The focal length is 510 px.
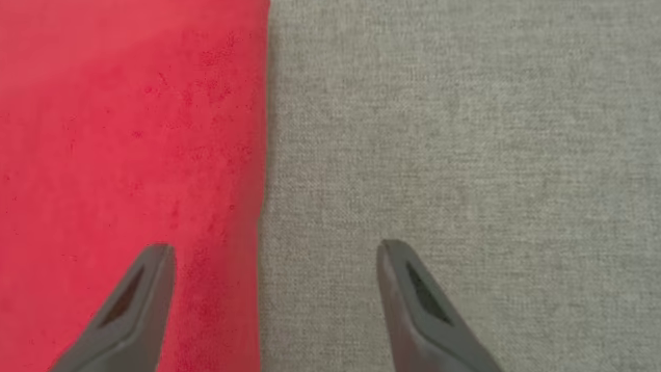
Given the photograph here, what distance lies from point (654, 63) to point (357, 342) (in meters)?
0.13

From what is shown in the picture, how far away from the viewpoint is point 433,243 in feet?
0.52

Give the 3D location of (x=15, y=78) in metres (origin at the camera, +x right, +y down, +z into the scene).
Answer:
(-0.093, -0.032, 0.148)

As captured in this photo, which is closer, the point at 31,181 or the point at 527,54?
the point at 31,181

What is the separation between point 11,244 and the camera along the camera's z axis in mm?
136

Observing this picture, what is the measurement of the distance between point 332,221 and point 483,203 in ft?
0.15

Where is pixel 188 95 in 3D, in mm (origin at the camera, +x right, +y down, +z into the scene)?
(-40, -25, 145)

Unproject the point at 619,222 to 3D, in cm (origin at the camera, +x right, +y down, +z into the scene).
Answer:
(8.6, 1.1, 15.6)

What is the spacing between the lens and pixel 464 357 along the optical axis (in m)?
0.08

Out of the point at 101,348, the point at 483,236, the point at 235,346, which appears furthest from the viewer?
the point at 483,236

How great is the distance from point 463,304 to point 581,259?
37 mm

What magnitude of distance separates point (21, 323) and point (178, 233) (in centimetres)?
5.1

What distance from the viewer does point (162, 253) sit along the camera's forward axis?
100 millimetres

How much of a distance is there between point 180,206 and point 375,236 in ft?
0.20

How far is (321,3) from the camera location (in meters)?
0.18

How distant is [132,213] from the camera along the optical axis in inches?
5.38

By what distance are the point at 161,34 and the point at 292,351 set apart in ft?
0.33

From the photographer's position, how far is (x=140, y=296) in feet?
0.29

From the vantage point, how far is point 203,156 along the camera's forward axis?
141 millimetres

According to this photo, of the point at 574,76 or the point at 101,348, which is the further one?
the point at 574,76

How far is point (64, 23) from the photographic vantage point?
0.507 ft

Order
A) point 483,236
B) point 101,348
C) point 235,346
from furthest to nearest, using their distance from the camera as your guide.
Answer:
point 483,236 > point 235,346 > point 101,348
